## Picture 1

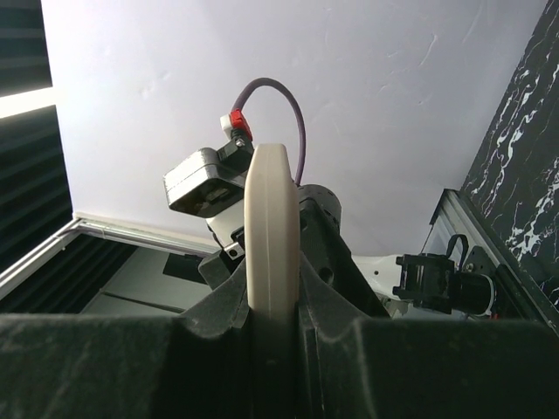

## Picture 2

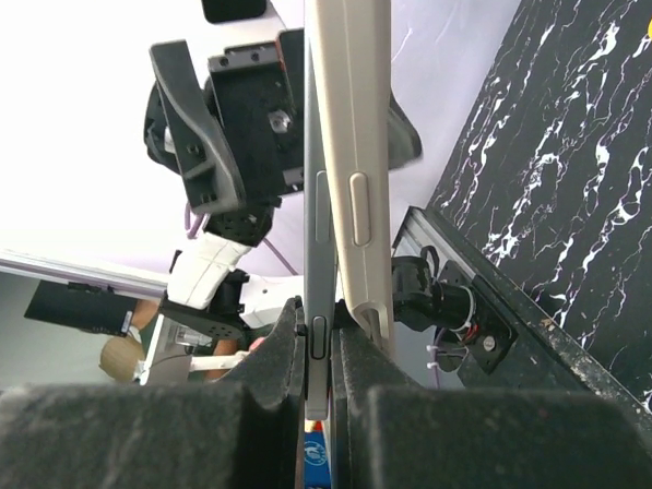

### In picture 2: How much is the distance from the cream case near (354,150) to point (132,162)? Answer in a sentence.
Point (132,162) lies at a distance from the cream case near (354,150) of about 0.75 m.

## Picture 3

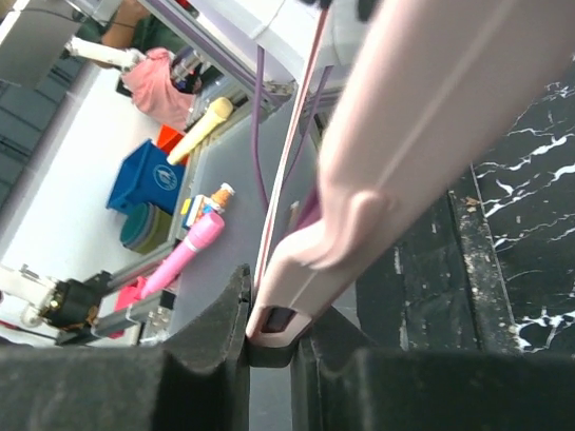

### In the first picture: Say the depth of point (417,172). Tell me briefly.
In camera coordinates, point (417,172) has a depth of 0.76 m.

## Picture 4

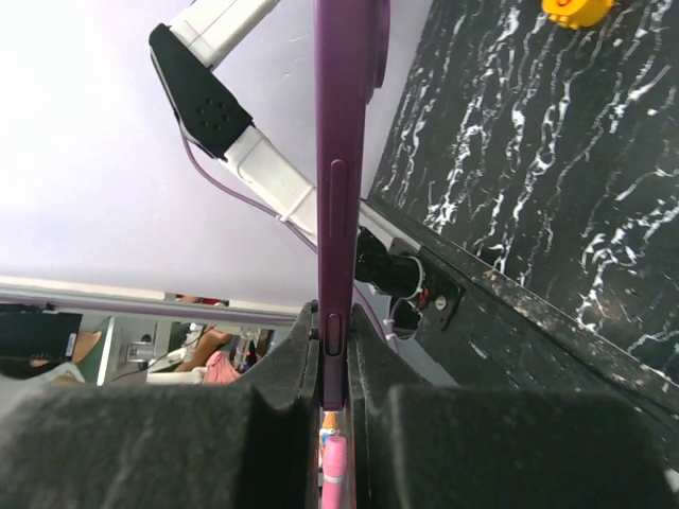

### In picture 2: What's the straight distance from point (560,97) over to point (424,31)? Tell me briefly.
The distance from point (560,97) to point (424,31) is 0.29 m.

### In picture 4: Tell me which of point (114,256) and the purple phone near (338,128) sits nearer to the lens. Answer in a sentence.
Between the purple phone near (338,128) and point (114,256), the nearer to the camera turns out to be the purple phone near (338,128).

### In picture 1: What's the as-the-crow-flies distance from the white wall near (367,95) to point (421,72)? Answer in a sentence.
Measured in 3D, the distance from the white wall near (367,95) to point (421,72) is 0.11 m.

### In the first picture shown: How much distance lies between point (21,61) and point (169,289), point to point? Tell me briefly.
The straight-line distance between point (21,61) and point (169,289) is 2.29 m.

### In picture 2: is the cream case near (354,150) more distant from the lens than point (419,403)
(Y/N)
Y.

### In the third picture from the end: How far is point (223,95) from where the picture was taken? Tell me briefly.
Point (223,95) is at a depth of 0.27 m.

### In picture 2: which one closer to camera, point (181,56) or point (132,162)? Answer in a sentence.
Of the two, point (181,56) and point (132,162), the one nearest the camera is point (181,56).

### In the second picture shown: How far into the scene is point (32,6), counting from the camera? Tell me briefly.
The depth at point (32,6) is 0.62 m.

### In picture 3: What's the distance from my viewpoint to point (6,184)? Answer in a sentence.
By my estimate, point (6,184) is 2.01 m from the camera.

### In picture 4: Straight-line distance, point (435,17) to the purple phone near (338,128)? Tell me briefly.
Point (435,17) and the purple phone near (338,128) are 0.76 m apart.

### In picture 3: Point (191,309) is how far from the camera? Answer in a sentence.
By my estimate, point (191,309) is 0.69 m from the camera.

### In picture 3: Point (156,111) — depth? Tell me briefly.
The distance from the camera to point (156,111) is 1.38 m.

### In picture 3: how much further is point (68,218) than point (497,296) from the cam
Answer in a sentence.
The camera's distance to point (68,218) is greater than its distance to point (497,296) by 1.85 m.

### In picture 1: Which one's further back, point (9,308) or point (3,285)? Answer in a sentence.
Looking at point (9,308) and point (3,285), the one further back is point (9,308).

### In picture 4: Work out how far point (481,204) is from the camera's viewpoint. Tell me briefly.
The depth at point (481,204) is 0.54 m.

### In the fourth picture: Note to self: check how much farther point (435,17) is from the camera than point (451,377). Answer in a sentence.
How much farther point (435,17) is than point (451,377) from the camera: 0.16 m.

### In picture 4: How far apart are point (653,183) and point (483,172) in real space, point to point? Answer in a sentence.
Point (483,172) lies at a distance from point (653,183) of about 0.21 m.

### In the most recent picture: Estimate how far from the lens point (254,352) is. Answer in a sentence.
By my estimate, point (254,352) is 1.40 m from the camera.

